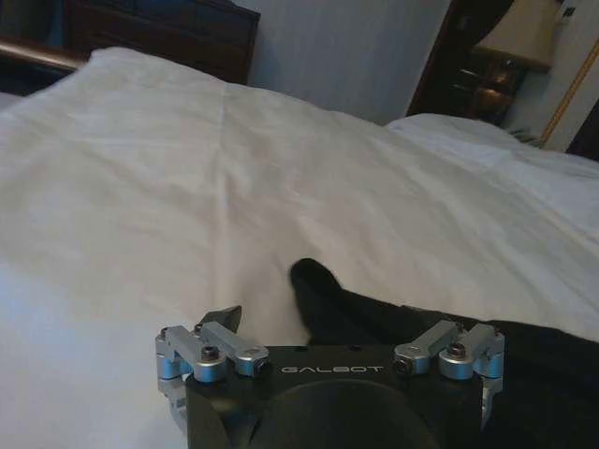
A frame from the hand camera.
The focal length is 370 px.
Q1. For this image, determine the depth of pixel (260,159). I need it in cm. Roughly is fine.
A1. It's roughly 54 centimeters from the lens.

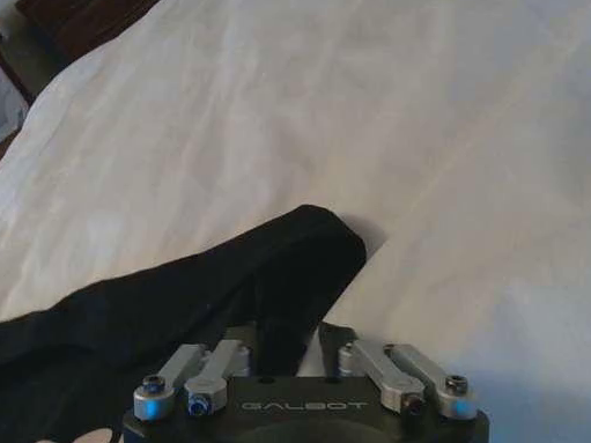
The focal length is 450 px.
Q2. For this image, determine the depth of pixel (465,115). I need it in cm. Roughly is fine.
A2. It's roughly 29 centimeters from the lens.

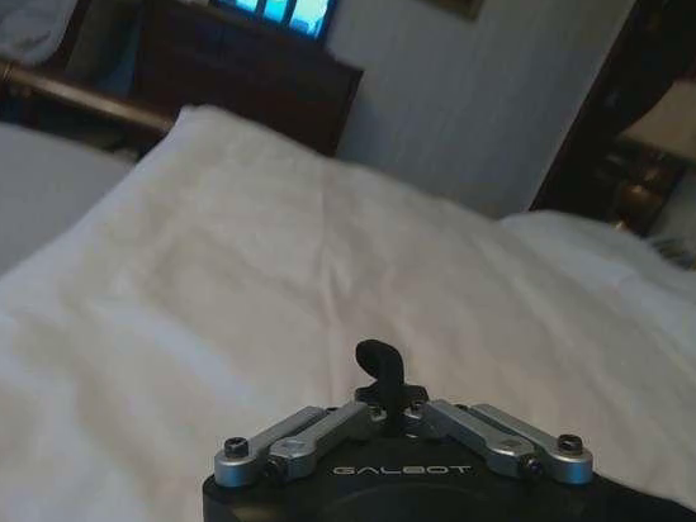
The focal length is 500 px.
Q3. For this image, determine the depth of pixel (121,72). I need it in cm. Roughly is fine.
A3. It's roughly 295 centimeters from the lens.

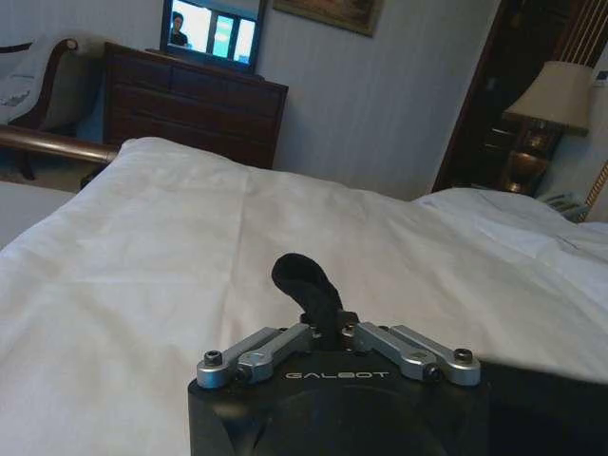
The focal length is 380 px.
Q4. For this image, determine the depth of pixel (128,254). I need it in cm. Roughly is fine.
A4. It's roughly 52 centimeters from the lens.

